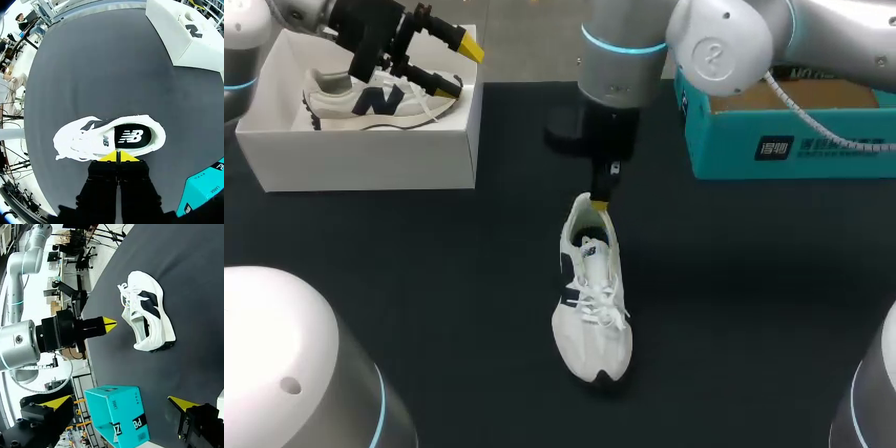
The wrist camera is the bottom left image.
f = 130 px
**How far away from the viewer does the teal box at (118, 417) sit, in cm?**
44.4 centimeters

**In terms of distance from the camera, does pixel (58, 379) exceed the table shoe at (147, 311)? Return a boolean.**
true

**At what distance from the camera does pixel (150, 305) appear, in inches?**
14.0 inches

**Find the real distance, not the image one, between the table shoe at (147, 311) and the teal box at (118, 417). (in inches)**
15.9 inches

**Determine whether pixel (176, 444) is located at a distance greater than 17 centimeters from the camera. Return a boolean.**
true

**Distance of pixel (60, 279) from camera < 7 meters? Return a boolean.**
true

